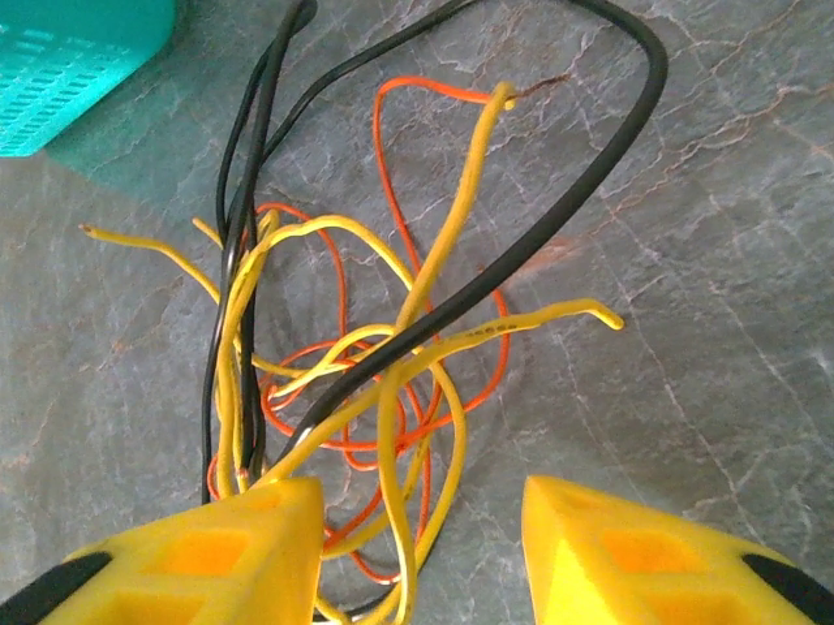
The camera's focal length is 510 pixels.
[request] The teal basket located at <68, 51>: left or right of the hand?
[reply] left
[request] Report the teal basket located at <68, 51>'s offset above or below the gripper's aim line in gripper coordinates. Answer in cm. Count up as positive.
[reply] 7.7
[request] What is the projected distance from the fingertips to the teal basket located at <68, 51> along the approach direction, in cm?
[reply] 15.6
